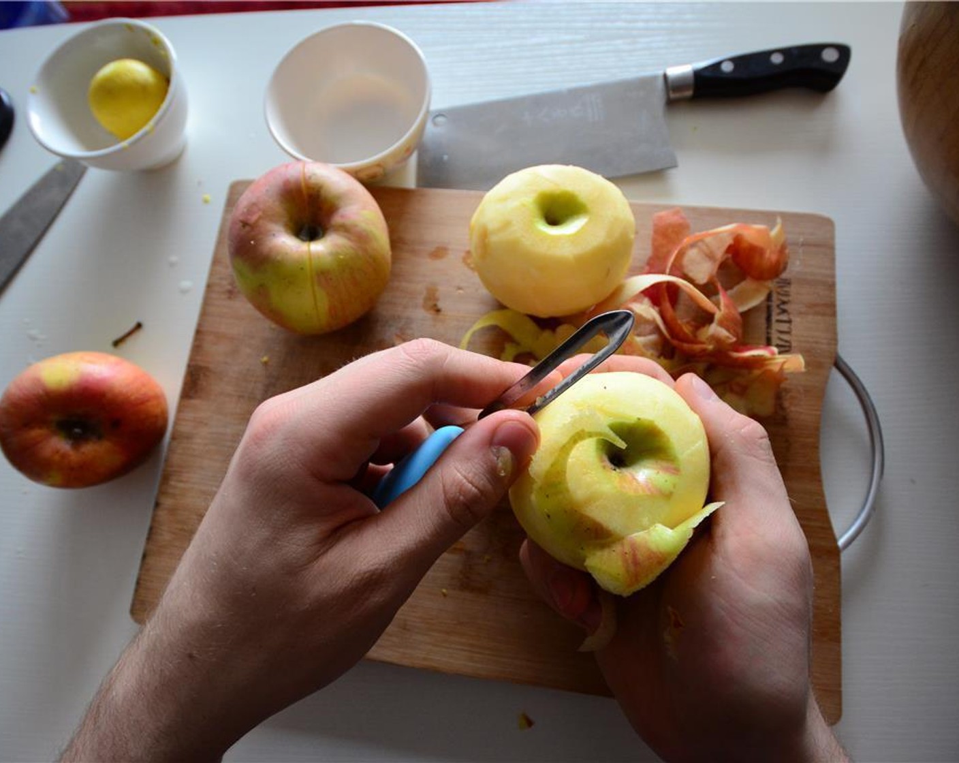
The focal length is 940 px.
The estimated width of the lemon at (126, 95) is 2 inches.
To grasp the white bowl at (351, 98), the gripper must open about 4 inches.
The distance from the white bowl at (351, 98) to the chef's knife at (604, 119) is 7 inches.
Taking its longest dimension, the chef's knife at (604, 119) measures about 11 inches.
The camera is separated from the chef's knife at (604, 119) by 24 inches.
